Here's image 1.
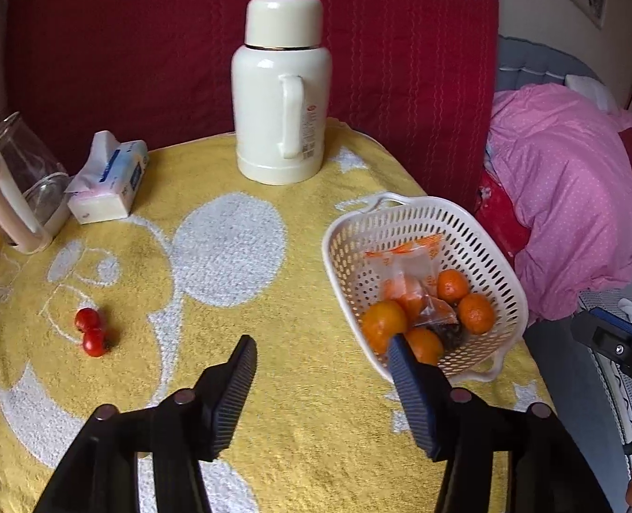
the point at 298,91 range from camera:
25.2 cm
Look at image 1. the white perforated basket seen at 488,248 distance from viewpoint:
24.6 cm
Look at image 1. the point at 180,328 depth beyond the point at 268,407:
3.5 cm
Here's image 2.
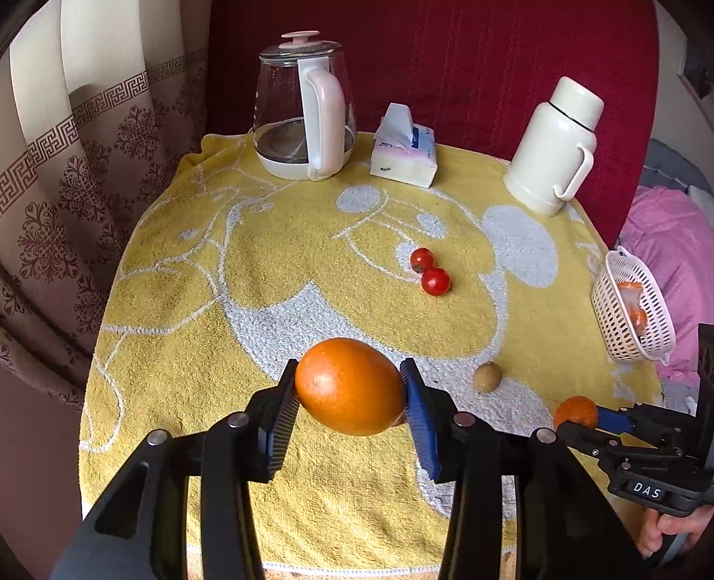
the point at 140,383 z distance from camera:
19.2 cm
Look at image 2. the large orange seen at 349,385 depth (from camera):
9.1 cm
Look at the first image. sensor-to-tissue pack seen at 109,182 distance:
29.7 cm
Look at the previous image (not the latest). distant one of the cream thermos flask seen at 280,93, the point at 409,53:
the point at 409,53
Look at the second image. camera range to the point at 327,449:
19.2 cm
